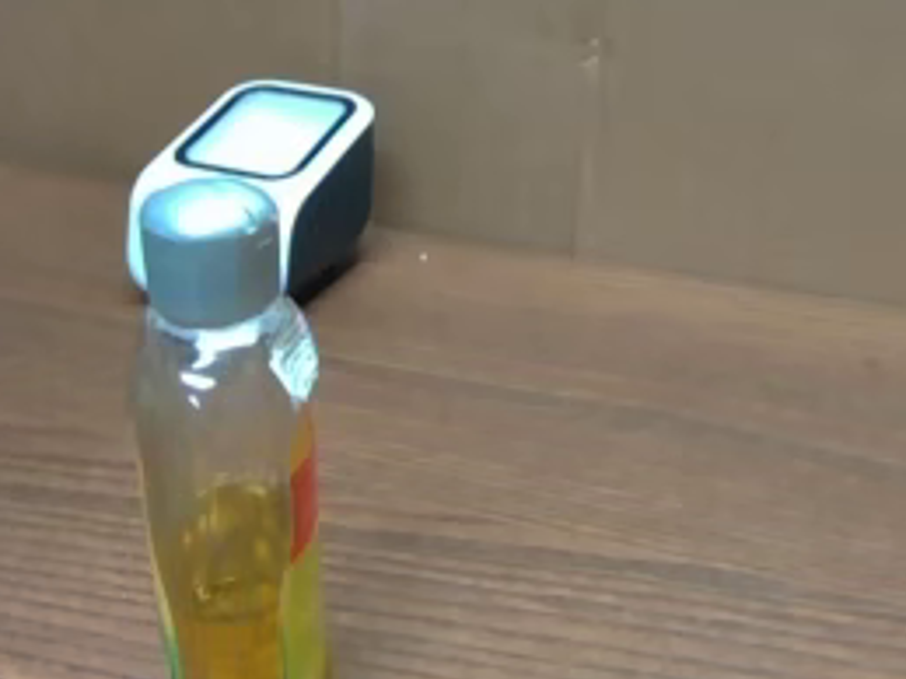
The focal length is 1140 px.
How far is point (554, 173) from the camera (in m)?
0.647
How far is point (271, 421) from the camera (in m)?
0.270
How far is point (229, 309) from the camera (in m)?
0.261
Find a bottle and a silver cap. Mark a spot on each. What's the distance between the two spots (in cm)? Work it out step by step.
Bottle: pixel (225, 358), depth ≈ 26.3 cm
Silver cap: pixel (208, 218), depth ≈ 25.4 cm
Difference in the image plane ≈ 3.2 cm
Depth difference = 26.3 - 25.4 = 0.9 cm
Straight-line distance = √(difference in the image plane² + depth difference²) = √(3.2² + 0.9²) = 3.3 cm
